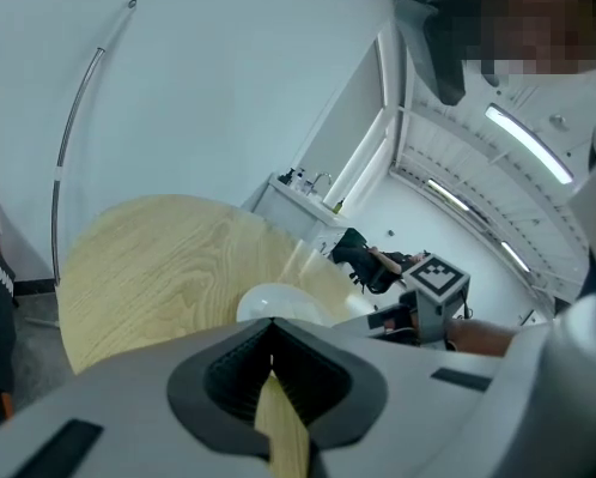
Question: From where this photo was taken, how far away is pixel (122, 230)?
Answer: ~18.8 cm

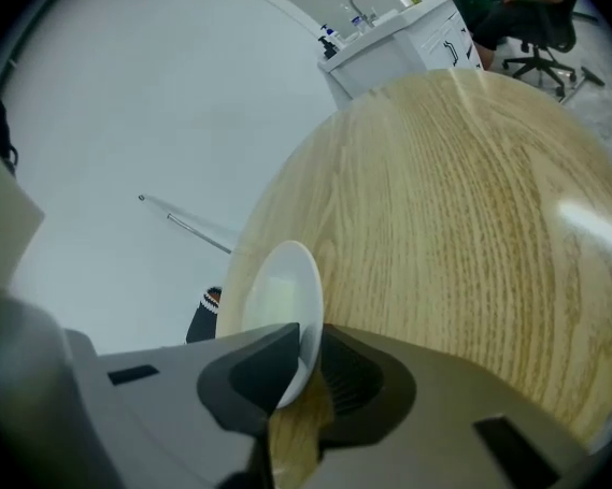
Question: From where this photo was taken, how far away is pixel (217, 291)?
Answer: ~86.1 cm

